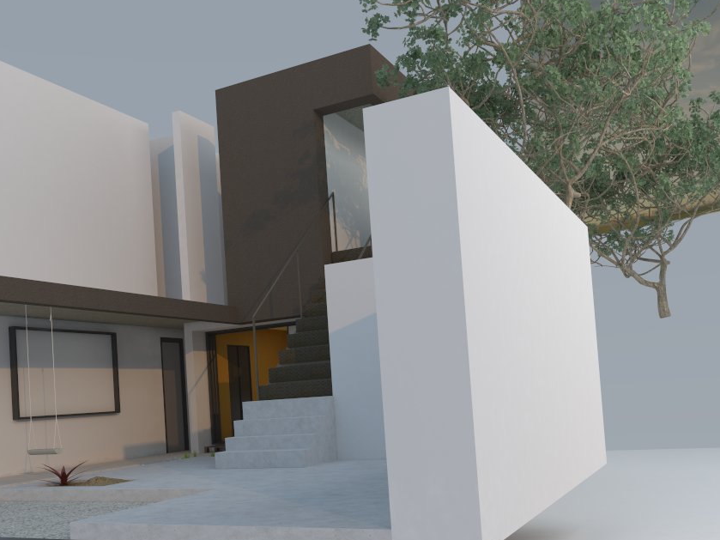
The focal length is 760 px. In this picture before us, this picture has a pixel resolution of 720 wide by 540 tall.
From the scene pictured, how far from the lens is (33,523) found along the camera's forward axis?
564 centimetres

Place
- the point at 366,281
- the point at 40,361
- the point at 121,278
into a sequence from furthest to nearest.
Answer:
1. the point at 121,278
2. the point at 40,361
3. the point at 366,281

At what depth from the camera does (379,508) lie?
4582mm

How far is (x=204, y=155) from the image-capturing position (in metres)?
13.7

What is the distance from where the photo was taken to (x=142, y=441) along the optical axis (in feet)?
40.1

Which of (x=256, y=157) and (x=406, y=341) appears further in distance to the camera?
(x=256, y=157)

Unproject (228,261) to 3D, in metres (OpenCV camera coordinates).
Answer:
(-2.07, -0.13, 12.02)

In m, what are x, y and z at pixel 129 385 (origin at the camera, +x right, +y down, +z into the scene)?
(-3.78, 1.88, 12.19)

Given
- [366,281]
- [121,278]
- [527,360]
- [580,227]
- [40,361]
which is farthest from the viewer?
[121,278]

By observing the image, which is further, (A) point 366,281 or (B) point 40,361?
(B) point 40,361

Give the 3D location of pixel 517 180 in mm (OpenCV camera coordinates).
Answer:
(1049, -585, 5183)

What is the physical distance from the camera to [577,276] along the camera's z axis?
22.8ft

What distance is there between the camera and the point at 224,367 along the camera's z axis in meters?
13.2

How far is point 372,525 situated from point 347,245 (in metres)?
8.30

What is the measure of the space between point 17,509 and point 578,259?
5600 mm

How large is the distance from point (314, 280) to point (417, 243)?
24.3 feet

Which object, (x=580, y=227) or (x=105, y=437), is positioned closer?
(x=580, y=227)

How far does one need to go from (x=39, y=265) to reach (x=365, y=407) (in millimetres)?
5596

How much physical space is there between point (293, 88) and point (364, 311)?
4719 mm

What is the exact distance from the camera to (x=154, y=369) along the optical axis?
12809 mm

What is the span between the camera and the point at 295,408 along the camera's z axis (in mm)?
8574

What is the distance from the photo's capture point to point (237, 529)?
13.9 feet

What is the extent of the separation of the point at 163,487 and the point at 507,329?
12.4 ft
